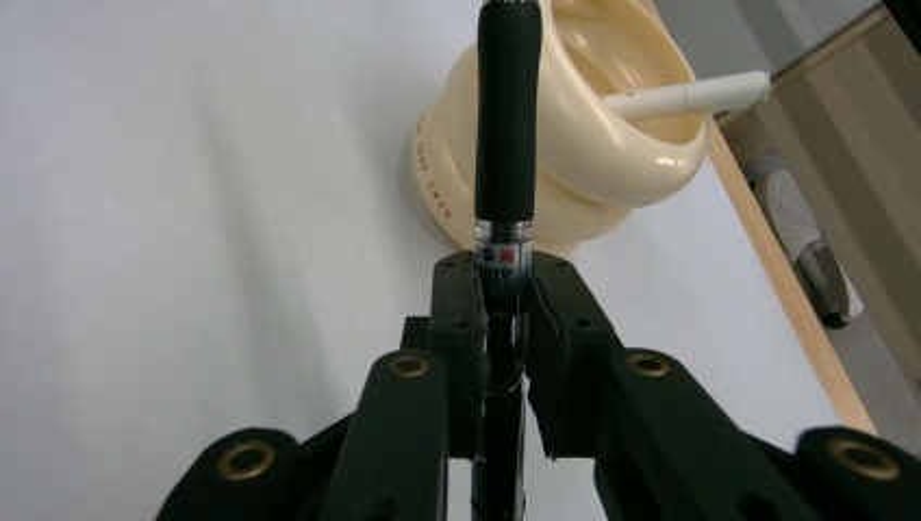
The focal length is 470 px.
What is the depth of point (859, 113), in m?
1.122
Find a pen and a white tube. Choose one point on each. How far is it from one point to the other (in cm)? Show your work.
Pen: at (502, 174), depth ≈ 8.7 cm
White tube: at (737, 92), depth ≈ 17.3 cm
Offset in the image plane ≈ 10.5 cm
Depth offset = 17.3 - 8.7 = 8.6 cm
Straight-line distance = sqrt(offset in the image plane^2 + depth offset^2) = sqrt(10.5^2 + 8.6^2) = 13.6 cm
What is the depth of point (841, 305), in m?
1.661
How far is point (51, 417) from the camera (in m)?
0.132
